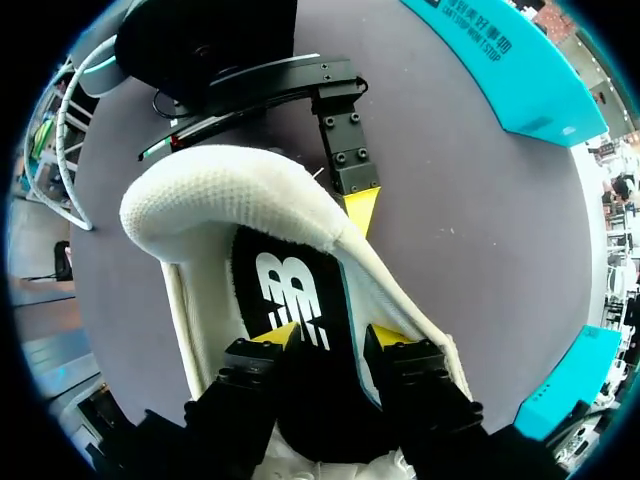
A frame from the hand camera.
Q1. which one closer to camera, the spot at pixel (507,237) or the spot at pixel (328,150)?
A1. spot at pixel (328,150)

Q2. Which lies at a shorter distance from the camera: the spot at pixel (155,279) or the spot at pixel (484,192)?
A2. spot at pixel (155,279)

Q3. Can you tell how far the spot at pixel (440,307) is from the camera, in inches? Number only.
A3. 5.9

Q4. depth from camera for the spot at pixel (220,184)
(Unit: inches) Number only.
A4. 2.5

Q5. How far is the spot at pixel (275,77) from where the picture was taken, in inches? Number only.
A5. 2.9

Q6. How far is the spot at pixel (155,279) away from the spot at pixel (220,184), in inches? Number only.
A6. 5.7

